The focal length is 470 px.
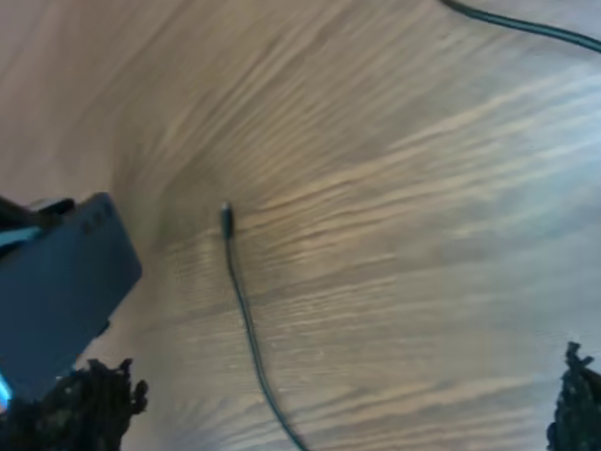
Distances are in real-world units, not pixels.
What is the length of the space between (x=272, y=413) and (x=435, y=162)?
0.283m

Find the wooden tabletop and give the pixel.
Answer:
(465, 279)

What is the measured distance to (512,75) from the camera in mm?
258

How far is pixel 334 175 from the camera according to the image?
1.171 feet

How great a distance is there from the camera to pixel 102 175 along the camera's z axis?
1.985ft

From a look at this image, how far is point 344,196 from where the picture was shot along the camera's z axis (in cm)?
35.3

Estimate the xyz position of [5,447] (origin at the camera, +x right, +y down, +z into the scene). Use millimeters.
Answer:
(-39, 30, 66)

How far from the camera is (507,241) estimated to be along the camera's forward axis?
0.273 metres

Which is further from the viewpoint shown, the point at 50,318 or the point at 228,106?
the point at 228,106

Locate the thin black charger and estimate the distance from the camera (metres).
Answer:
(231,251), 0.452 metres

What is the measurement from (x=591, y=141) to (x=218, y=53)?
322 mm

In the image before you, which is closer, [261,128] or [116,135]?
[261,128]

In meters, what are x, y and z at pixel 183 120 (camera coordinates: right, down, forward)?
(-0.115, -0.105, 0.478)

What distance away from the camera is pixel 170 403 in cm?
56.4

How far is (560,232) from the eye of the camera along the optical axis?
25.1cm

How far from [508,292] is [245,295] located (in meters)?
0.248

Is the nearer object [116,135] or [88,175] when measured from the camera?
[116,135]

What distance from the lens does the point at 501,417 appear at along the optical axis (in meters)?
0.289

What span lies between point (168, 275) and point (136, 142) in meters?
0.154

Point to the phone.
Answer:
(43, 301)
